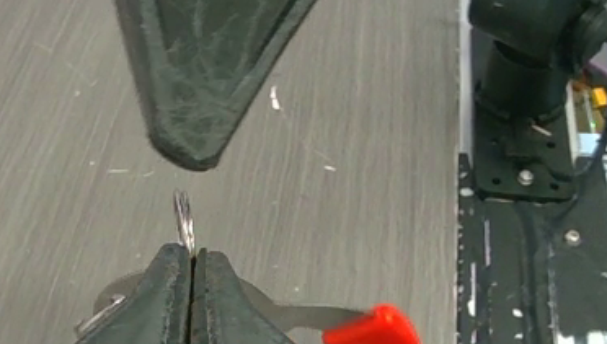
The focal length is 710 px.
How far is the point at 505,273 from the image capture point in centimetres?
50.7

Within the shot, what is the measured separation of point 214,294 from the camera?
0.364 feet

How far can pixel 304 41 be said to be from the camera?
662mm

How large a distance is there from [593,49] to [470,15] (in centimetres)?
8.4

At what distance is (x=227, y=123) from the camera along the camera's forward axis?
13.0 cm

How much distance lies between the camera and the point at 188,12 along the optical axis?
0.129 meters

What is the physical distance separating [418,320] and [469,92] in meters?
0.222

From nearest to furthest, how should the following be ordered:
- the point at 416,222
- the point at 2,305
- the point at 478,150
the point at 2,305, the point at 416,222, the point at 478,150

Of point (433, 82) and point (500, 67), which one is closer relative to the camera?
point (500, 67)

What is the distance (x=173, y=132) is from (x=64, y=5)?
2.100ft

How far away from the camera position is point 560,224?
1.743 ft

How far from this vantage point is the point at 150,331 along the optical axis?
0.094 m

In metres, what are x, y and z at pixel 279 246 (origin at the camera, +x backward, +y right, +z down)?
(-0.521, -0.019, 0.055)

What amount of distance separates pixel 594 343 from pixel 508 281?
6.3cm

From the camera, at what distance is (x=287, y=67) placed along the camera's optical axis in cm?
63.9

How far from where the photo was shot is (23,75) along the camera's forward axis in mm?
637

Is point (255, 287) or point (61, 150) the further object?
point (61, 150)

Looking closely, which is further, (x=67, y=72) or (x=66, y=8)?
(x=66, y=8)

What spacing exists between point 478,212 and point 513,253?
0.039 m

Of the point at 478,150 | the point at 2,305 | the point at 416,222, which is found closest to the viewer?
the point at 2,305

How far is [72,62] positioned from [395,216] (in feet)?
1.098

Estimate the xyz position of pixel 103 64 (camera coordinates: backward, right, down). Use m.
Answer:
(-0.646, -0.189, -0.102)

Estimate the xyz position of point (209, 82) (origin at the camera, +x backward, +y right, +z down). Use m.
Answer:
(-0.129, -0.018, -0.017)
